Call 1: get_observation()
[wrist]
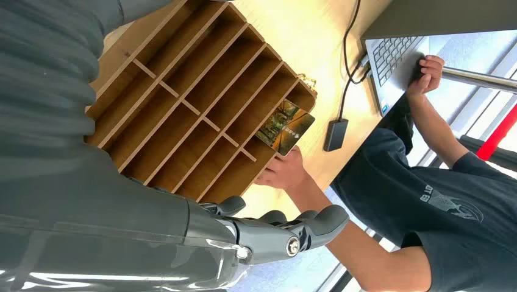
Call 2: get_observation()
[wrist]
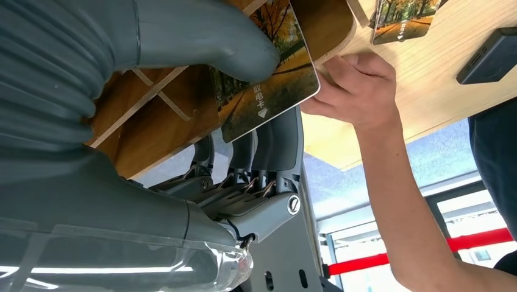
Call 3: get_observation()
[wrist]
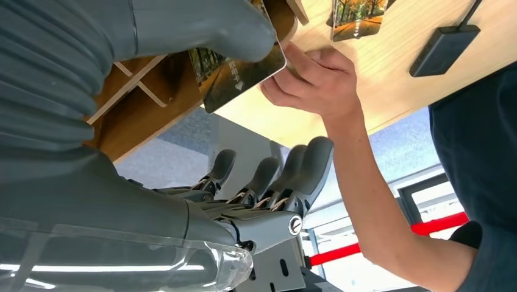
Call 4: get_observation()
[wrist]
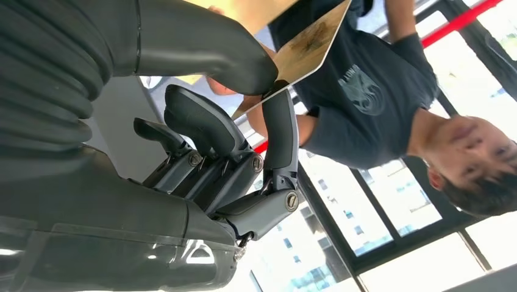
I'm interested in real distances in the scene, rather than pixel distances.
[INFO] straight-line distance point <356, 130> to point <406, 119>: 12.9 centimeters
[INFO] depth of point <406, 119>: 59.7 centimeters
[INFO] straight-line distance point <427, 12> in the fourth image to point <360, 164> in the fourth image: 161.8 centimeters
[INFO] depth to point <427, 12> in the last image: 164.4 centimeters
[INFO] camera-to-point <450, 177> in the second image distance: 227.5 centimeters
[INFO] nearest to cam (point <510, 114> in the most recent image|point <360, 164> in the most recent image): point <360, 164> in the most recent image
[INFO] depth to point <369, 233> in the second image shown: 268.5 centimeters
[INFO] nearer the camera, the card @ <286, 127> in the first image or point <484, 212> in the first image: the card @ <286, 127> in the first image
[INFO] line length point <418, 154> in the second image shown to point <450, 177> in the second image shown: 54.0 centimeters
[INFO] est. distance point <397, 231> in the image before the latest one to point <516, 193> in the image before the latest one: 23.7 centimeters
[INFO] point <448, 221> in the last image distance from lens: 159.5 centimeters
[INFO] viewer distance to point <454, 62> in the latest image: 162.8 centimeters
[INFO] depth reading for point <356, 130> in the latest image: 57.6 centimeters
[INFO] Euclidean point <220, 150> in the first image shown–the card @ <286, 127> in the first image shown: 7.9 centimeters
